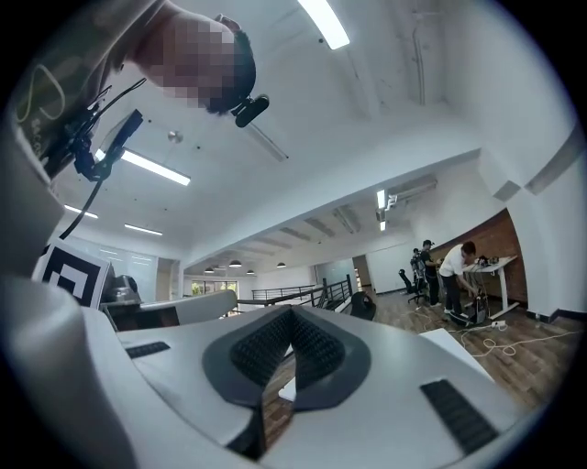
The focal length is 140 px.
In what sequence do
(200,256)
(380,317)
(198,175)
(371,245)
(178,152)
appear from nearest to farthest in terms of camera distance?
(178,152), (198,175), (380,317), (200,256), (371,245)

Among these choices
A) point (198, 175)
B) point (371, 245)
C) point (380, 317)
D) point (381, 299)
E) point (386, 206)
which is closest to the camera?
point (198, 175)

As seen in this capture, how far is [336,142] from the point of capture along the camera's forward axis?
1.723 m

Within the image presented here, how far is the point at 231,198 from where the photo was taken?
9.935 ft

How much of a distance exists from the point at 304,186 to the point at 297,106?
3.656 ft

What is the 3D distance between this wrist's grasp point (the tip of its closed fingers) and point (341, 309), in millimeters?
4981

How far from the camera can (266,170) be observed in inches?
97.28

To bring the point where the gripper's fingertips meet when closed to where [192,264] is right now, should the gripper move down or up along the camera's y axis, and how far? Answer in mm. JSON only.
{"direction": "down", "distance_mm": 1001}

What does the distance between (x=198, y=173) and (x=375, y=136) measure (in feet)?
9.994

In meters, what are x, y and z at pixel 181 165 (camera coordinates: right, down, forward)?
(-2.085, -1.275, 2.009)

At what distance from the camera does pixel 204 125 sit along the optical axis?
1466 mm

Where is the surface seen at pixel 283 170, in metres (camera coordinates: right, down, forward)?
(-0.148, -1.050, 2.193)

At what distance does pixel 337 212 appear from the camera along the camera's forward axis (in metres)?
4.249

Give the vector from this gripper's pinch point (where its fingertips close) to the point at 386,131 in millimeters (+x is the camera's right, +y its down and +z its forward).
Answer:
(1205, -1357, 1212)

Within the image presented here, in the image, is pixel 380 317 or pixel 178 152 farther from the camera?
pixel 380 317

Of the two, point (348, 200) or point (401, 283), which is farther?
point (401, 283)

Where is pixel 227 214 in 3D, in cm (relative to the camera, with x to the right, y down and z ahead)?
(-151.4, -42.8, 299.3)

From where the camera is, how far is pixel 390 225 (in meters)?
4.860

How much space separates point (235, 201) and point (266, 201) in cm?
104.0

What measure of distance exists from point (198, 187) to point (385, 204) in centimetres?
440.5

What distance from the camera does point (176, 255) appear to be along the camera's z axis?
424.7cm

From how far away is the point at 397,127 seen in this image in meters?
1.236

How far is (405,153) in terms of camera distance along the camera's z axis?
1164 millimetres

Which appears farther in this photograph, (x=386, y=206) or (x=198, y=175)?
(x=386, y=206)

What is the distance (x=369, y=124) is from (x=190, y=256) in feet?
18.907

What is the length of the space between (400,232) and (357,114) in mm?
4763

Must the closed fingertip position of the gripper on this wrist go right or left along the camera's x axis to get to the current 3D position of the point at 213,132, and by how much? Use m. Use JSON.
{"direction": "left", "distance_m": 1.170}
